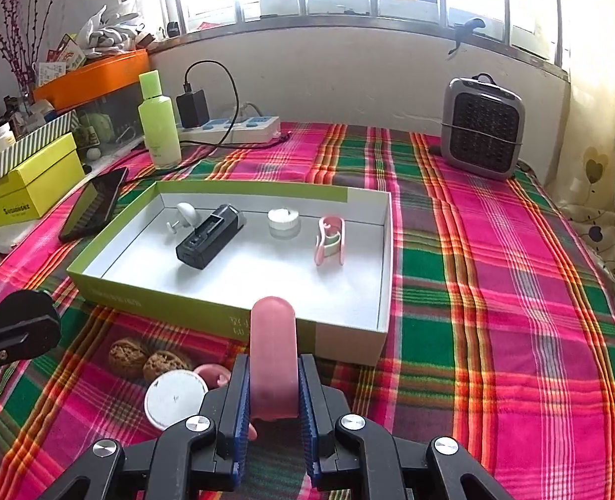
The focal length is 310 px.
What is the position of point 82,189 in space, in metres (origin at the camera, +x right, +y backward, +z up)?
(-0.367, -0.403, 0.114)

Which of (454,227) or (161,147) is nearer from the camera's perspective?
(454,227)

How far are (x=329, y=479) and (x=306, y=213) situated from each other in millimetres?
244

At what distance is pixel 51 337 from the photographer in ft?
0.381

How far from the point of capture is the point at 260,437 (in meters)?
0.139

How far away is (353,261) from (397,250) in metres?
0.044

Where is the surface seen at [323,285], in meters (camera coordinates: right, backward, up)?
(0.012, -0.224, -0.025)

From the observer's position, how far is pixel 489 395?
0.150m

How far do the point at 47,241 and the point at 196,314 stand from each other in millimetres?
305

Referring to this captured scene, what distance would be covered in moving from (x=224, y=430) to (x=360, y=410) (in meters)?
0.104

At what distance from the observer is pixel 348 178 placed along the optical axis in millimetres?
353

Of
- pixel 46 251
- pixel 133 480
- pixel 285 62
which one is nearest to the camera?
pixel 133 480

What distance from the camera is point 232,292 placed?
220 millimetres

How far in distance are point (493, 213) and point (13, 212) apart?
72.1cm

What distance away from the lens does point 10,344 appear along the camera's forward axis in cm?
9.0

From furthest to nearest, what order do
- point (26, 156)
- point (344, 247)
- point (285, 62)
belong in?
1. point (285, 62)
2. point (26, 156)
3. point (344, 247)

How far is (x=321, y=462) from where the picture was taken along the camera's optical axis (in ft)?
0.209

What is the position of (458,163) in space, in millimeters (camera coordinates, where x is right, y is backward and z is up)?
(216, -389, 127)

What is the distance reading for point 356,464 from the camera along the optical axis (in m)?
0.063

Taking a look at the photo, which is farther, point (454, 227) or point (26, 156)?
point (26, 156)

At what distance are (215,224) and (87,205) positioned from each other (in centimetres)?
23.7

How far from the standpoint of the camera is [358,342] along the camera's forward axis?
0.516 feet

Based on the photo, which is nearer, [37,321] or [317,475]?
[317,475]
